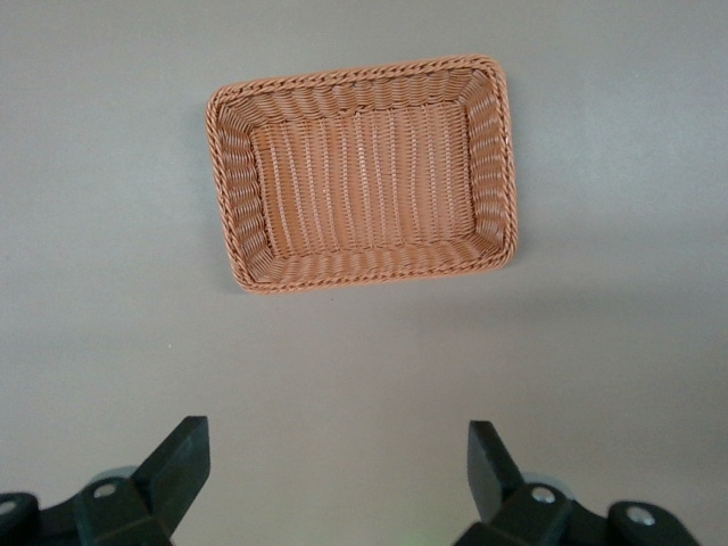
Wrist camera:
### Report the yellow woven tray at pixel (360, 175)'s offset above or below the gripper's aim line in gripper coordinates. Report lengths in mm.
up by 158

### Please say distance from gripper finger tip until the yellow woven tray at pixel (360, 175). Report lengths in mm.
449

